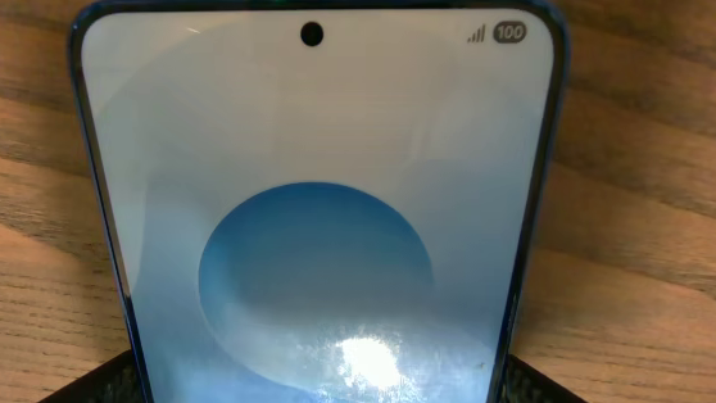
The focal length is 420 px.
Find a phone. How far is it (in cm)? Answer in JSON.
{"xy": [318, 128], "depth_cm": 6.8}
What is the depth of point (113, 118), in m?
0.07
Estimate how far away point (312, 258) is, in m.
0.08
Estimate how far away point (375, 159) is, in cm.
6.9
